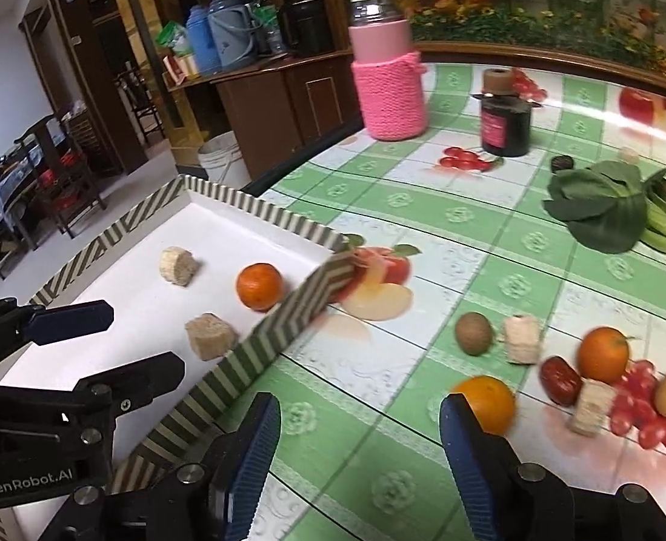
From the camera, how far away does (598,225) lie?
23.4 cm

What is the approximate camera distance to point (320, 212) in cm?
33.8

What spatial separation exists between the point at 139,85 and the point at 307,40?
3.591 meters

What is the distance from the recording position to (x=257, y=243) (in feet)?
1.004

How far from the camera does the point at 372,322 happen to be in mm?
229

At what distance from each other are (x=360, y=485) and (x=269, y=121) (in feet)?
5.006

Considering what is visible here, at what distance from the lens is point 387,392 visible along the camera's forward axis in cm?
19.1

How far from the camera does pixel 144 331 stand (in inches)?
10.14

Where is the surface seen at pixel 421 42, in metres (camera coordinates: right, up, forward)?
(0.279, 0.774, 1.060)

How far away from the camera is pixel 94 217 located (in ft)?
8.748

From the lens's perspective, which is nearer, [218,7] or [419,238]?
[419,238]

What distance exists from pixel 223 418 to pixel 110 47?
4.763 metres

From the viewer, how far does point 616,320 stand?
0.182 meters

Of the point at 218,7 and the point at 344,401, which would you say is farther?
the point at 218,7

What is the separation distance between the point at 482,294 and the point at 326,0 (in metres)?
1.347

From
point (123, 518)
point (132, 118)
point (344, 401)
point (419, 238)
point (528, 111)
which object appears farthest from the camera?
point (132, 118)

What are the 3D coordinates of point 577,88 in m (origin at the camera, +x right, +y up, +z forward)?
(0.306, 0.245, 0.362)

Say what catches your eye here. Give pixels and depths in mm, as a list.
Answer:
- orange (485,403): 145 mm
- tray (288,331): 223 mm
- kiwi (474,334): 186 mm
